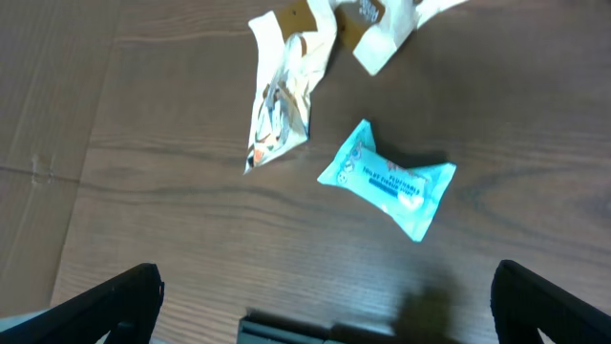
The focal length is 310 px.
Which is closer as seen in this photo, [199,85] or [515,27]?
[515,27]

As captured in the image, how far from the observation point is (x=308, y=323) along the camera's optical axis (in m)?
0.357

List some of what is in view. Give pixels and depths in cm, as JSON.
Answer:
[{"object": "teal packet", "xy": [387, 180], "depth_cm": 31.4}]

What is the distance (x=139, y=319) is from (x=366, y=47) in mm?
361

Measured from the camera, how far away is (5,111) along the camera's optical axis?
0.423 meters

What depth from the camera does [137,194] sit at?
0.471 metres

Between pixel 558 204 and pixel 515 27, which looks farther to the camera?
pixel 515 27

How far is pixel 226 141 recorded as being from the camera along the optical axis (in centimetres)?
43.7

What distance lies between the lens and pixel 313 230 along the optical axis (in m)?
0.374

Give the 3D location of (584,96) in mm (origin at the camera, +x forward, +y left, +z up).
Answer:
(310, -280, 76)

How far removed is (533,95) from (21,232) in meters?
0.692

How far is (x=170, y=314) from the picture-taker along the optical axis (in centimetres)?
41.6

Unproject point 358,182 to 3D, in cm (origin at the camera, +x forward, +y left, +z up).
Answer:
(32.8, -5.3, -1.1)

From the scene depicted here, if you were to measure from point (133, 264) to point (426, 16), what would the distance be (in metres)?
0.519

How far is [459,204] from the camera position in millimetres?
329

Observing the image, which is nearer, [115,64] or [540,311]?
[540,311]

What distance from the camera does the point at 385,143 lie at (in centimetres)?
36.6

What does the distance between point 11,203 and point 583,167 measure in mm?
706
